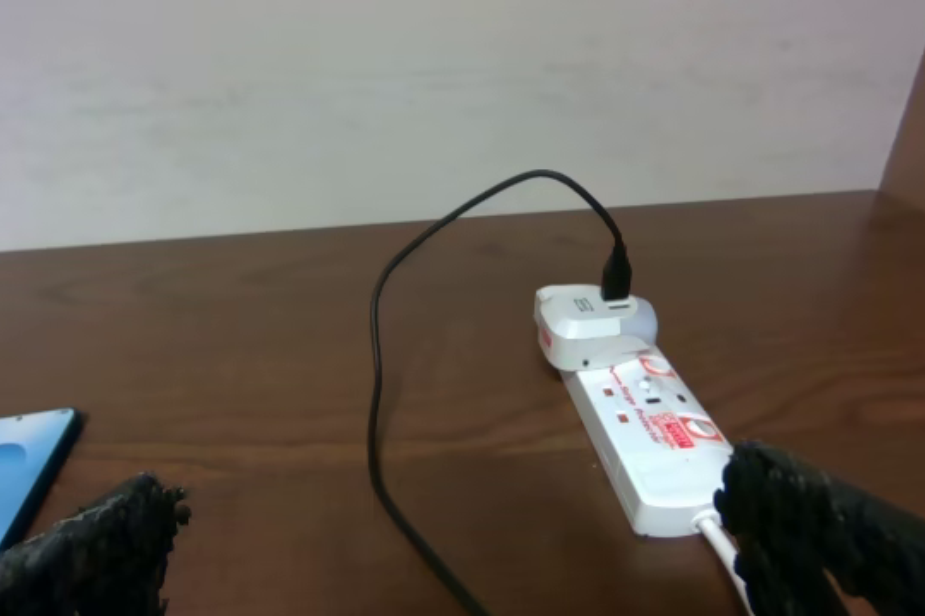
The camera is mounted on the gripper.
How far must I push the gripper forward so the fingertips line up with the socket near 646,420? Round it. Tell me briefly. About 19 centimeters.
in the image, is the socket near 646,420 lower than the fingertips No.
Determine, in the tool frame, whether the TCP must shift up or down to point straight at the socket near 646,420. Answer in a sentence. Move down.
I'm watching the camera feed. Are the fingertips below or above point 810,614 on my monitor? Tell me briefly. The fingertips appear above point 810,614 in the photo.
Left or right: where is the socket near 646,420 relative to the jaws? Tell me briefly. The socket near 646,420? right.
